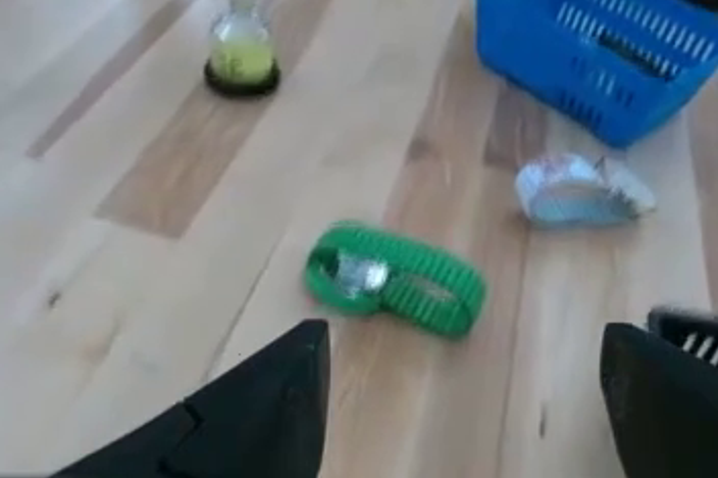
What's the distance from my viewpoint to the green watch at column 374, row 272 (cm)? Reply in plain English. Seen from the camera, the green watch at column 374, row 272 lies at a depth of 29.7cm.
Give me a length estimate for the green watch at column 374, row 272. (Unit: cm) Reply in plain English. Judging from the image, the green watch at column 374, row 272 is about 8.0cm long.
